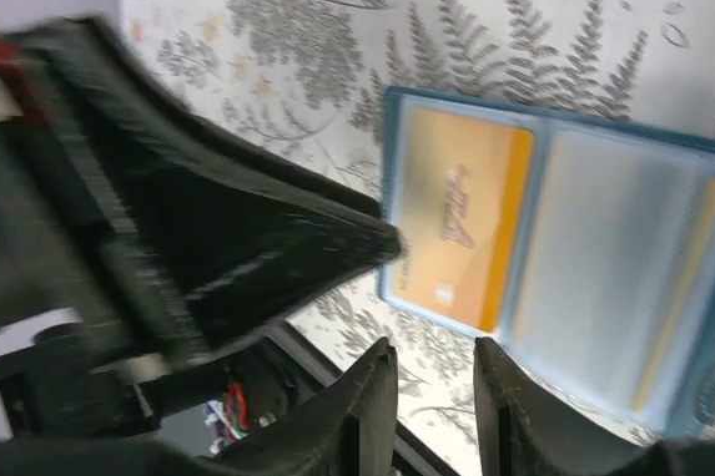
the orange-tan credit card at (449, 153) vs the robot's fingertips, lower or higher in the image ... higher
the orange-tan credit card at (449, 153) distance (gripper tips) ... 4.1 in
